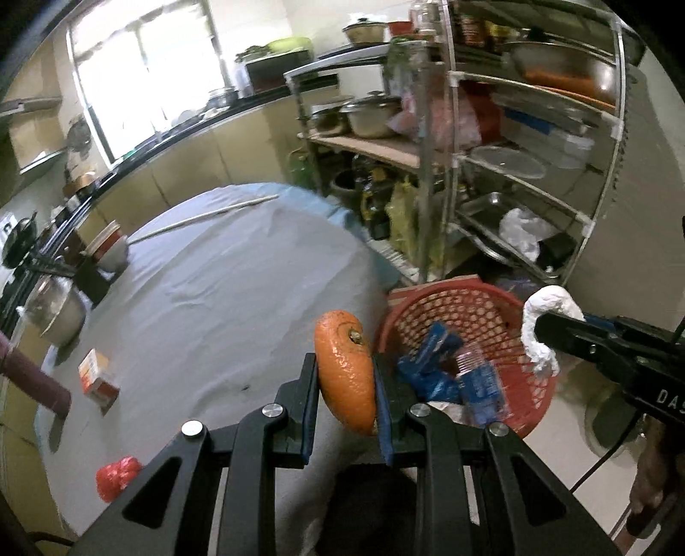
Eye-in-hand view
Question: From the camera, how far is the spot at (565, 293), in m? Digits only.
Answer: 0.110

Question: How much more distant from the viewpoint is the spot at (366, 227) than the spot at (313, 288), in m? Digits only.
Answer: 0.705

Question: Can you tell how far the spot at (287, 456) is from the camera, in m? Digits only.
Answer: 0.067

